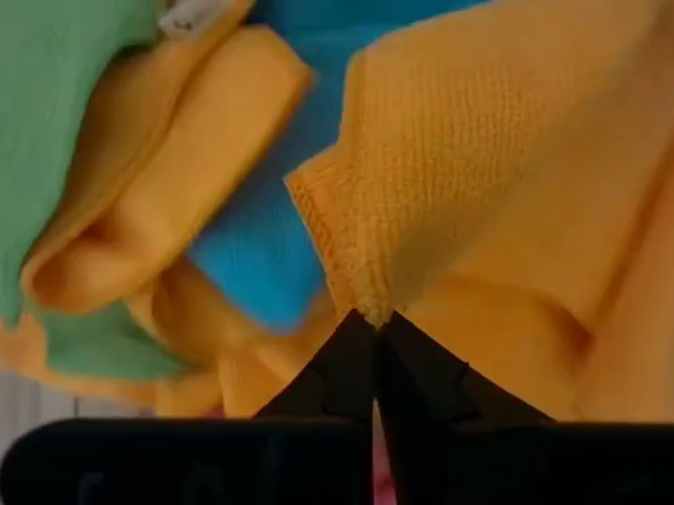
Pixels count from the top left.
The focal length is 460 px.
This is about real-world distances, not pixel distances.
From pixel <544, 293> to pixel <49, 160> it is 7.1 in.
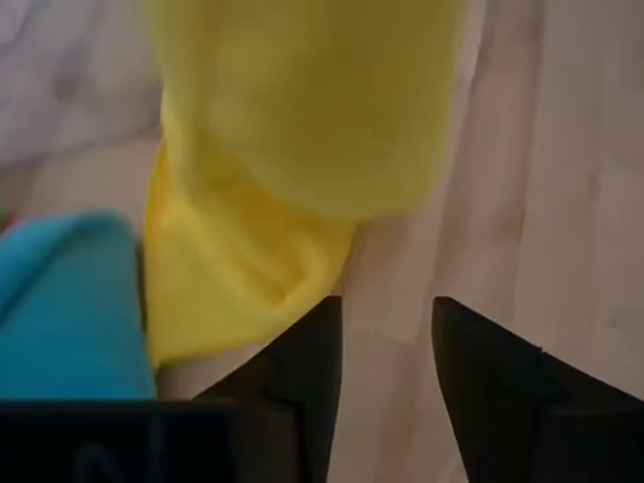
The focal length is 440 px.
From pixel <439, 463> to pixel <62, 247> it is 8.2 in.
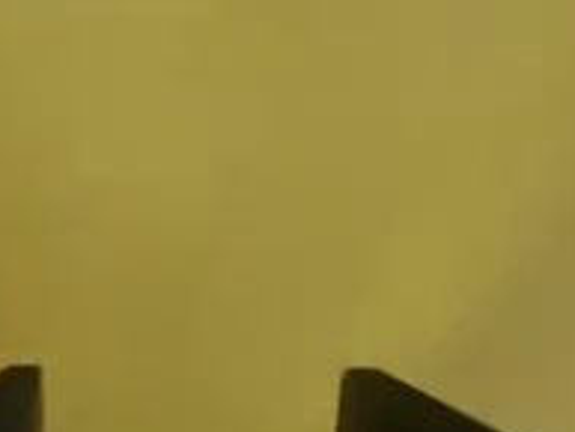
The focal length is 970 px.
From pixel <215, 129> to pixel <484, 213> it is 1.8 in.
